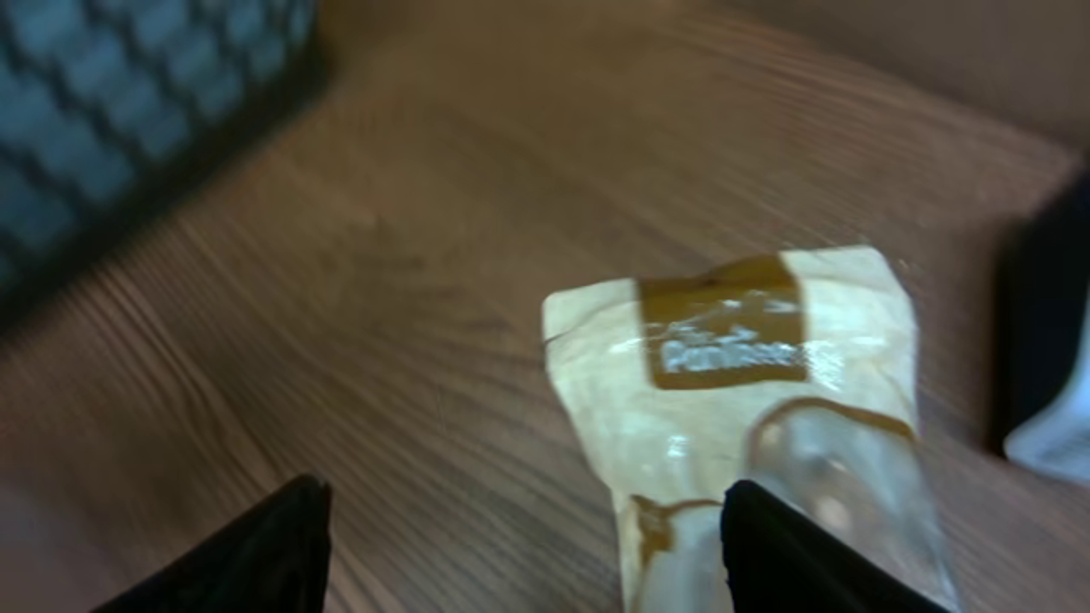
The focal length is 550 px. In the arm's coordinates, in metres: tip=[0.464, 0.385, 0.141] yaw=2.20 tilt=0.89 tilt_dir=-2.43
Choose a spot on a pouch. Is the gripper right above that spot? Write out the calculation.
Pouch: at (750, 375)
Where the gripper would land: (575, 546)
Error right in the image ≈ 0.077 m
Error up in the image ≈ 0.068 m
Image right, in the arm's axes = (cos(yaw), sin(yaw)) = (cos(2.20), sin(2.20)) = (-0.589, 0.808)
Image up, in the arm's axes = (-sin(yaw), cos(yaw)) = (-0.808, -0.589)
Move = error right * image right + error up * image up = 0.077 * (-0.589, 0.808) + 0.068 * (-0.808, -0.589) = (-0.100, 0.022) m
Goal = tip + move = (0.464, 0.385) + (-0.100, 0.022) = (0.364, 0.407) m
Distance to move = sqrt((-0.100)^2 + 0.022^2) = 0.102 m
Lined up (within 0.02 m)? 0.102 >= 0.02, so no
